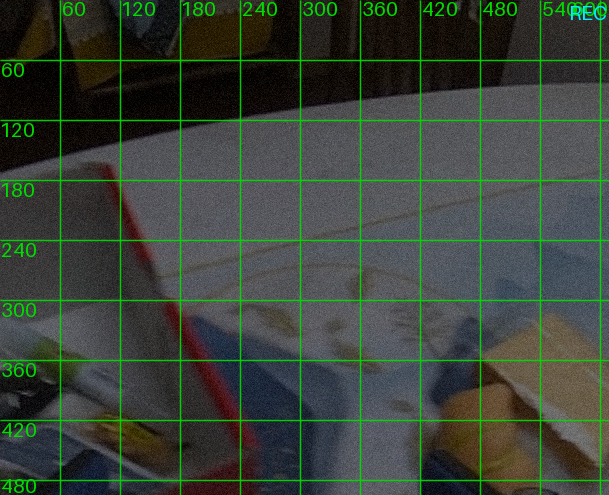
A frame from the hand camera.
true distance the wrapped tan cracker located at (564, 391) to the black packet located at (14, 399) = 12 inches
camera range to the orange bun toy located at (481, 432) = 12 inches
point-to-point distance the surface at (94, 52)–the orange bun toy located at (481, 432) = 70 inches
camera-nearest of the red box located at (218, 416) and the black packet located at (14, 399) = the red box
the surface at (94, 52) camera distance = 70 inches
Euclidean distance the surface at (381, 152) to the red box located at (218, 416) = 15 inches
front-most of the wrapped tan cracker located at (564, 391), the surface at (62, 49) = the wrapped tan cracker located at (564, 391)
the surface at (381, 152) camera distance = 23 inches
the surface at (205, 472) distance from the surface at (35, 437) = 5 inches
